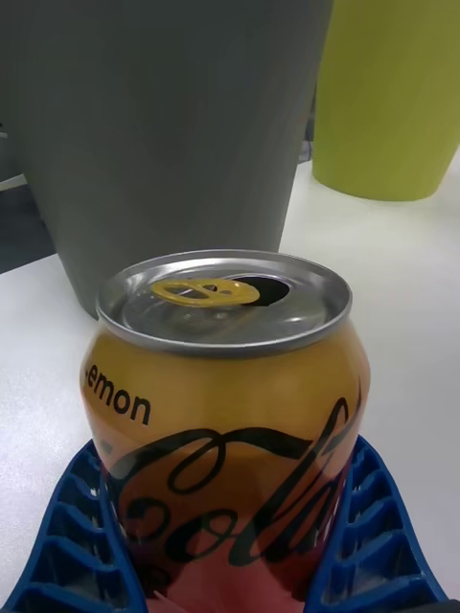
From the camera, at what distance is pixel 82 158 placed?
0.570 feet

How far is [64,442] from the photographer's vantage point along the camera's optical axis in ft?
0.631

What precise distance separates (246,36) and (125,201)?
3.51 inches

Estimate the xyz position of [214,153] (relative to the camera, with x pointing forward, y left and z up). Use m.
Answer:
(0.177, 0.007, 0.073)

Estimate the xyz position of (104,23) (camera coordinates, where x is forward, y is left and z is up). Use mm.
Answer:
(134, 44, 103)

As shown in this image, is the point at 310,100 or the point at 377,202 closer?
the point at 310,100

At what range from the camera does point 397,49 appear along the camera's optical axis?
1.085 feet

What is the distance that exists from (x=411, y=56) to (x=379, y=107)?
0.047m

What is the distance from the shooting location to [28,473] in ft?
0.588

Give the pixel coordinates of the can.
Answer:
(226, 422)

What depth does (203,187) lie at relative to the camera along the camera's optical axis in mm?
187

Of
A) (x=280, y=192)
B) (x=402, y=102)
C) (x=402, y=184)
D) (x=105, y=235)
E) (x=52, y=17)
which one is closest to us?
(x=52, y=17)

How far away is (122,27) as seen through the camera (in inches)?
5.32

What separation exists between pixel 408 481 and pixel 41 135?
23.7cm

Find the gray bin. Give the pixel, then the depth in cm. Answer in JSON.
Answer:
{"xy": [162, 144], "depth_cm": 16.8}

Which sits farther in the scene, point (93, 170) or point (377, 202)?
point (377, 202)

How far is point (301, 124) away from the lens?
20.9cm

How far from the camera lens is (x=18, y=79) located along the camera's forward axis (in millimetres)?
156

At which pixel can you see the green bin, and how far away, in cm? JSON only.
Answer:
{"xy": [389, 105], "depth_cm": 36.4}

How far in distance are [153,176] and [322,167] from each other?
0.335 meters
